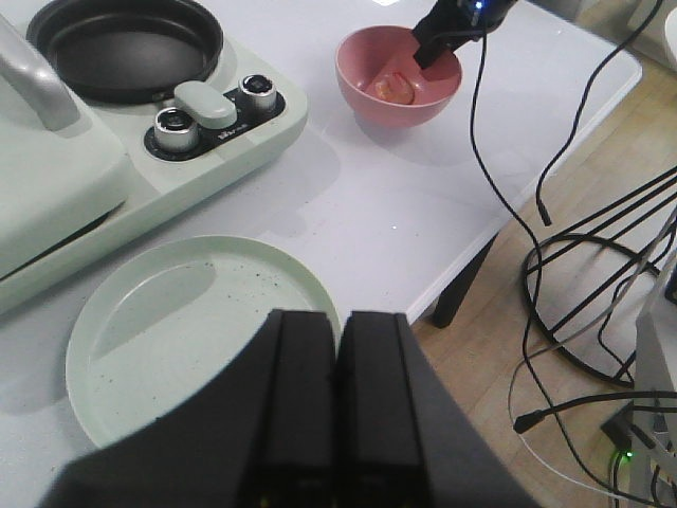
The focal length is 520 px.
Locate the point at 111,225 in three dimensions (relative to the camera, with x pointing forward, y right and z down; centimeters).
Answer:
(37.1, -16.1, -0.5)

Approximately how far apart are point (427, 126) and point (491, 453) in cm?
54.3

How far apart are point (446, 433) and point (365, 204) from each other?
42.9cm

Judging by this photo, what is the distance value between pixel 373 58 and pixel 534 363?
1.186 metres

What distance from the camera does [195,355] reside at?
0.376 metres

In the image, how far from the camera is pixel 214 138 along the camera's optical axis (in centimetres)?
43.2

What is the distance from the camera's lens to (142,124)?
0.438 meters

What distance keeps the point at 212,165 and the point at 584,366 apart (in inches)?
55.02

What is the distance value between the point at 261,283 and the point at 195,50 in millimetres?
256

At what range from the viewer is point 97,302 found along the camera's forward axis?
1.231 ft

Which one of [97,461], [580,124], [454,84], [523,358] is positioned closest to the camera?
[97,461]

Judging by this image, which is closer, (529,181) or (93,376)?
(93,376)

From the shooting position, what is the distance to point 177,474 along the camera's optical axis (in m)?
0.062

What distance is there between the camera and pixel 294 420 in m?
0.077

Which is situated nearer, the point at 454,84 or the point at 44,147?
the point at 44,147

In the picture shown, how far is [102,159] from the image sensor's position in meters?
0.342

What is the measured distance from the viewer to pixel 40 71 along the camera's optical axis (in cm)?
32.4

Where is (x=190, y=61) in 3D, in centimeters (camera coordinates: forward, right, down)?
(50.7, -14.3, -16.5)

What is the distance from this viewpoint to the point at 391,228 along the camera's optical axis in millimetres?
486

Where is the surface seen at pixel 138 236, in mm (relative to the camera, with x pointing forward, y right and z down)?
(404, -155, 3)

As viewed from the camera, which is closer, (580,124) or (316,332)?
(316,332)

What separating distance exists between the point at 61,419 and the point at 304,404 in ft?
1.070

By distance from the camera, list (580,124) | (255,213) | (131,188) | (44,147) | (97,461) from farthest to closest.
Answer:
1. (580,124)
2. (255,213)
3. (131,188)
4. (44,147)
5. (97,461)
